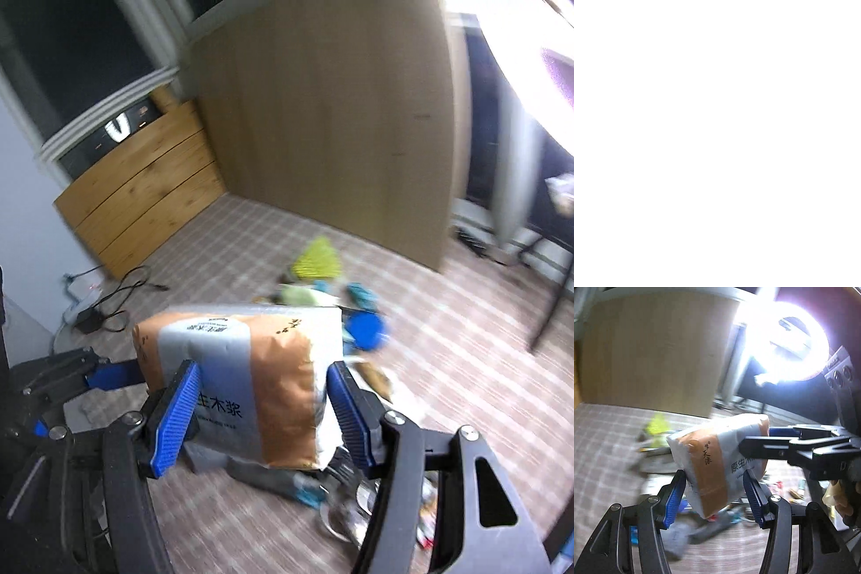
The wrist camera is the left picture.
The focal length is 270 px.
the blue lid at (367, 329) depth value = 31.8 centimetres
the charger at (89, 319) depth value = 48.4 centimetres
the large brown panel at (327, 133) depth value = 36.1 centimetres
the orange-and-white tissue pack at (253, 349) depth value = 10.4 centimetres
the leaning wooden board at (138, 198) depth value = 56.5 centimetres
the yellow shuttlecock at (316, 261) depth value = 39.0 centimetres
